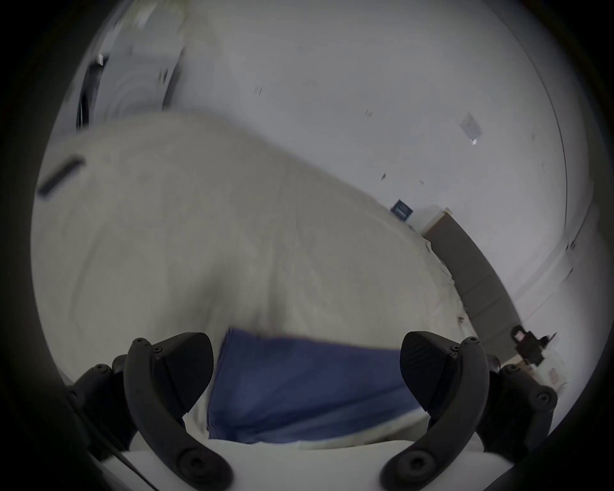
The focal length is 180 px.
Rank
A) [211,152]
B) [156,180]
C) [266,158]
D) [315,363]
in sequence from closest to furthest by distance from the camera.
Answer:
[315,363], [156,180], [211,152], [266,158]

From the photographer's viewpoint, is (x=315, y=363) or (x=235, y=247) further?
(x=235, y=247)

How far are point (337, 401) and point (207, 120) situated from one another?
1.121 metres

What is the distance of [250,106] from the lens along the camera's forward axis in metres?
0.850

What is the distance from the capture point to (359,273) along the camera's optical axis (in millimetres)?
452

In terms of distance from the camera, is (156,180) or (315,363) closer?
(315,363)

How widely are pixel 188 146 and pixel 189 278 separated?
18.12 inches

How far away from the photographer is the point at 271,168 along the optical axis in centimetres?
60.5

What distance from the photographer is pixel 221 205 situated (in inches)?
13.55

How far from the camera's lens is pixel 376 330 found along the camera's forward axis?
34.9 cm

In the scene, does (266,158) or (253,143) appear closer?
(266,158)

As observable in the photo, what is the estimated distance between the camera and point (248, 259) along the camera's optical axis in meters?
0.298

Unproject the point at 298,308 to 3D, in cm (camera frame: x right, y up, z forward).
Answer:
(-1.5, -10.3, 28.8)

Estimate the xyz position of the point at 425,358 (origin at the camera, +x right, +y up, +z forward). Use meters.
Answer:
(0.055, -0.052, 0.062)

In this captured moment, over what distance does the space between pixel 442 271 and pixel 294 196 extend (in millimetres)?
1015

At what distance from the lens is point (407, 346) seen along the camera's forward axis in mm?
80

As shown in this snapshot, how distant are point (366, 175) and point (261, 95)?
0.848 meters

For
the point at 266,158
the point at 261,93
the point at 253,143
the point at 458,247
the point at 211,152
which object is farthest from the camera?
the point at 458,247

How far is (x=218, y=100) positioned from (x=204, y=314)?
4.090 feet

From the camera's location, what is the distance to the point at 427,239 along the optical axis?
1.215 metres

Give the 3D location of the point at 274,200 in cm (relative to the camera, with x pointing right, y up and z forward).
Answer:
(-8.6, 12.1, 46.4)

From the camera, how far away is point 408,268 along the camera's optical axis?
26.14 inches

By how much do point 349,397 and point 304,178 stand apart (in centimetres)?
71.0
